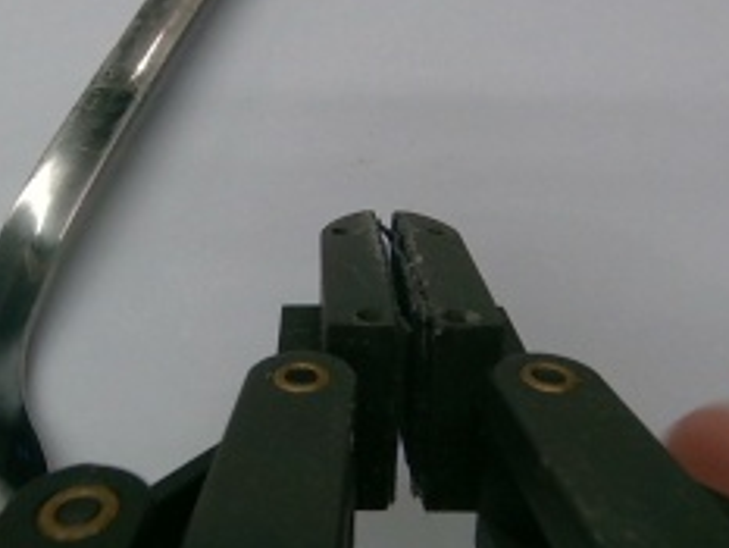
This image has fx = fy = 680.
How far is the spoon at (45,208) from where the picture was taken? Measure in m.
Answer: Its depth is about 0.16 m.
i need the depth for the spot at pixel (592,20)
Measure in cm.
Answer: About 18 cm.
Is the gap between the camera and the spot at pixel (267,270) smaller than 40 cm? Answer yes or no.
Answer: yes
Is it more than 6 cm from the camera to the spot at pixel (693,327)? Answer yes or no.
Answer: yes
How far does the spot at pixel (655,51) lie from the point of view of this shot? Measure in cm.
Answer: 17 cm.
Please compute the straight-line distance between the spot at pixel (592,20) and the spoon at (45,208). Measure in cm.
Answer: Estimated: 15 cm.
